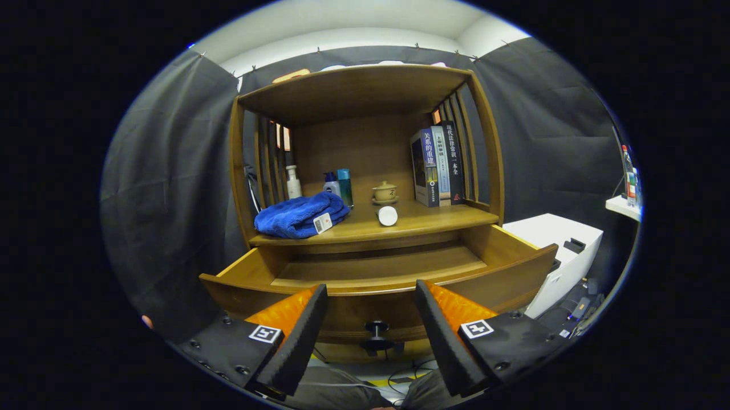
Where in the image do you see a white cylinder, and how far from the camera (in inches)? It may not be in the frame, in which case answer unknown.

(388,216), 15.9 in

Check whether the distance from the camera to the white bottle at (293,181) is below 32 in. Write 1 for yes and 0 for no. It may not be in the frame, in which case answer unknown.

1

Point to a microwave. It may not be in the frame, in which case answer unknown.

unknown

What's the z-distance of pixel (494,320) from the camera in inches? Tell me briefly.

Looks like 2.6 in.

I need to know: is the folded blue towel nearer the camera than pixel (350,198) is? Write 1 for yes and 0 for no. It may not be in the frame, in which case answer unknown.

1

